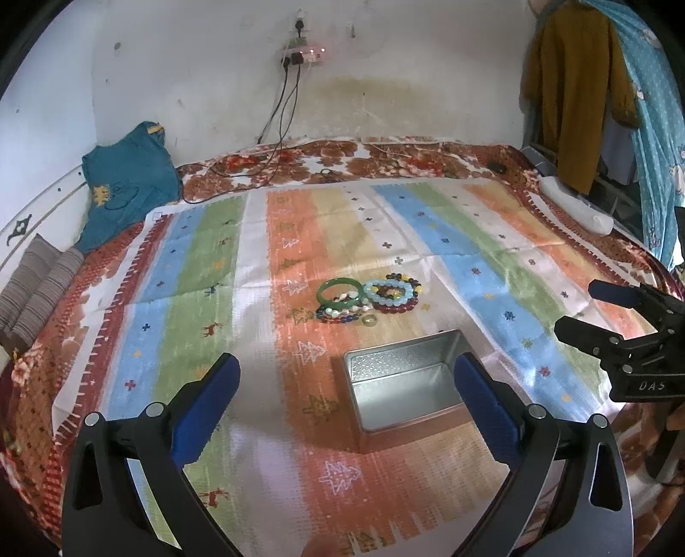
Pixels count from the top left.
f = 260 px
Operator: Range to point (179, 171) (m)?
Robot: 0.825m
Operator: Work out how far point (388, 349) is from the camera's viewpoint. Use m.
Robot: 0.275m
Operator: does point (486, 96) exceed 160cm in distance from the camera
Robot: no
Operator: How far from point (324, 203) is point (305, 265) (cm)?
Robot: 25.9cm
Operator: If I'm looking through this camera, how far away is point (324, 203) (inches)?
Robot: 26.1in
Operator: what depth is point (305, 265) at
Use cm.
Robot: 47.2cm
